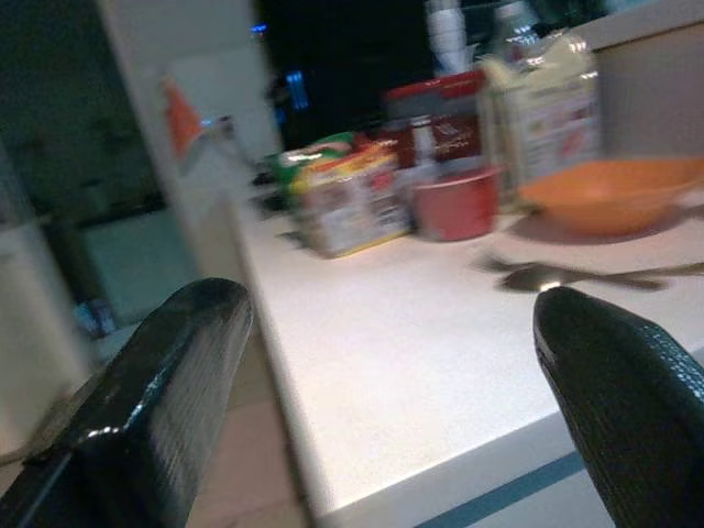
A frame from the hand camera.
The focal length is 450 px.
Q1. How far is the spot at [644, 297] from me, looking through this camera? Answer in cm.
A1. Relative to the camera, the spot at [644, 297] sits at a depth of 34.7cm.

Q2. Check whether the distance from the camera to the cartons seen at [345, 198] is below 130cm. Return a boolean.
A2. true

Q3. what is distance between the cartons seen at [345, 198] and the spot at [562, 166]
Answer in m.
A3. A straight line from the cartons seen at [345, 198] to the spot at [562, 166] would be 0.304m long.

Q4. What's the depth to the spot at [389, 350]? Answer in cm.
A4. The camera is separated from the spot at [389, 350] by 35.1cm.

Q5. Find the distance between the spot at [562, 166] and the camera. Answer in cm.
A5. The spot at [562, 166] appears at a camera distance of 62.1cm.

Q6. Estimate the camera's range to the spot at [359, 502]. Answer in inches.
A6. Relative to the camera, the spot at [359, 502] sits at a depth of 8.6in.

